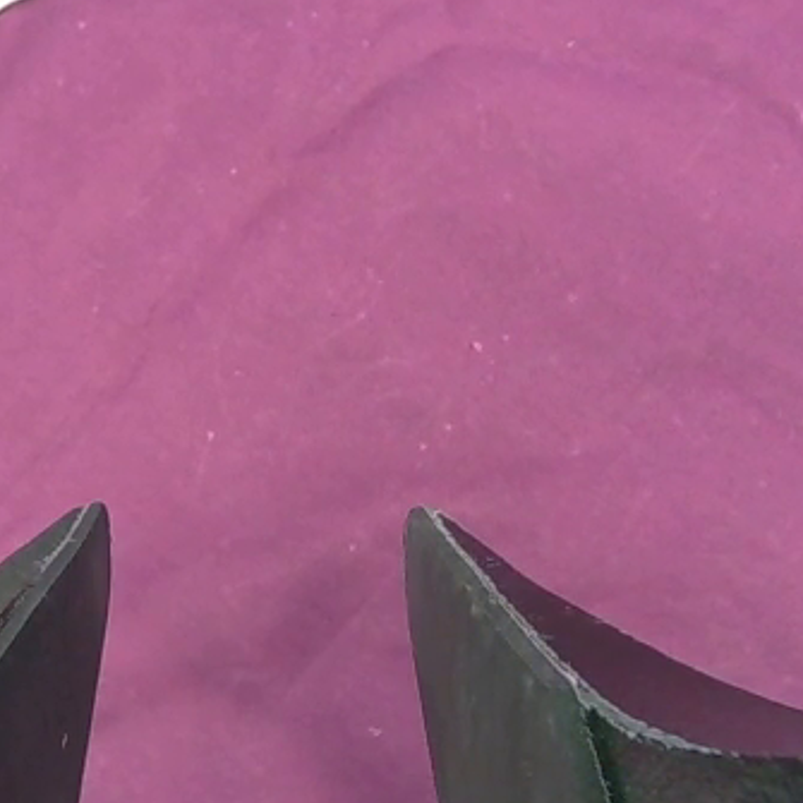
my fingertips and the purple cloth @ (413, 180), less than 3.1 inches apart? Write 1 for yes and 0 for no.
0

